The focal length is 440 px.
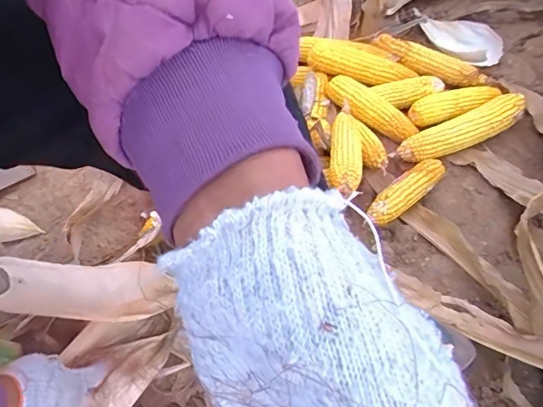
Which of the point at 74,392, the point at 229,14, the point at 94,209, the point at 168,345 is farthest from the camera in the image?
the point at 94,209

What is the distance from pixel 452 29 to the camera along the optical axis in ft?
2.976

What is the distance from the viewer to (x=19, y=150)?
13.23 inches

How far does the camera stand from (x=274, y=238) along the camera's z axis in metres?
0.120

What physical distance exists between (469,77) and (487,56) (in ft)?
0.169

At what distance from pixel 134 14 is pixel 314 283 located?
114mm

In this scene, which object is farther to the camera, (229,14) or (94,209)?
(94,209)

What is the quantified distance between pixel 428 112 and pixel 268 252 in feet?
2.260

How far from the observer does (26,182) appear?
73.6 centimetres

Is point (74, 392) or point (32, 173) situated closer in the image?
point (74, 392)

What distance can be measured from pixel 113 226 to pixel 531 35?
0.835 metres

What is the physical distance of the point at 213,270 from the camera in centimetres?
12.9

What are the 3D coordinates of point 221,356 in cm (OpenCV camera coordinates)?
(-1.5, 4.7, 13.2)

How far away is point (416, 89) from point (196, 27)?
677mm

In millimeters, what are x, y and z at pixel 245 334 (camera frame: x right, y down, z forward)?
(-7, 36, 121)

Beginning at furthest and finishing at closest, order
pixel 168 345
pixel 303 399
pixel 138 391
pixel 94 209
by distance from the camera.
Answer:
pixel 94 209
pixel 168 345
pixel 138 391
pixel 303 399

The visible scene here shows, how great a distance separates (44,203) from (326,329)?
731 mm

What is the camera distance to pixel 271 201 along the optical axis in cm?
12.2

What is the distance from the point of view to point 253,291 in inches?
4.64

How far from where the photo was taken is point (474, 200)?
690mm

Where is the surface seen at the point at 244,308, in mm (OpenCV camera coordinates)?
(-7, 29, 119)

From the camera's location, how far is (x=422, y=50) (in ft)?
2.705

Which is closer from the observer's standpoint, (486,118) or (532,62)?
(486,118)
